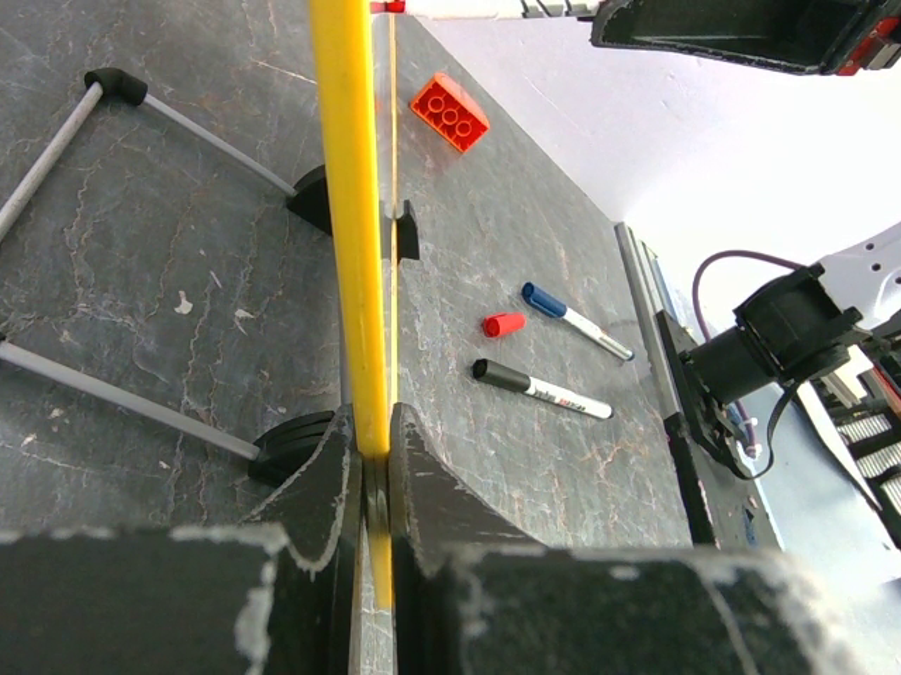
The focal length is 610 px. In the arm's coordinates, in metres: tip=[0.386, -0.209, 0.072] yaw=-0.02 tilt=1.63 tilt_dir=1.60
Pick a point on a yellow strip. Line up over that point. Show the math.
Yellow strip: at (341, 38)
Going straight down, the gripper lands at: (248, 521)
Gap right in the picture ~ -0.060 m, after correcting for the viewing angle (in raw pixels, the point is right of the landing spot)
Gap up in the picture ~ -0.028 m, after correcting for the viewing angle (in raw pixels, the point is above the landing spot)
Picture right, in the arm's axes = (cos(yaw), sin(yaw)) = (cos(-0.02), sin(-0.02)) = (1.000, -0.020)
Picture up, in the arm's axes = (-sin(yaw), cos(yaw)) = (0.020, 1.000)
Move = gap right * picture right + gap up * picture up = -0.060 * (1.000, -0.020) + (-0.028) * (0.020, 1.000) = (-0.061, -0.027) m
Goal = tip + move = (0.386, -0.209) + (-0.061, -0.027) = (0.325, -0.236) m
Distance to move = sqrt((-0.061)**2 + (-0.027)**2) = 0.067 m
Lined up already (within 0.02 m)? 0.067 >= 0.02, so no
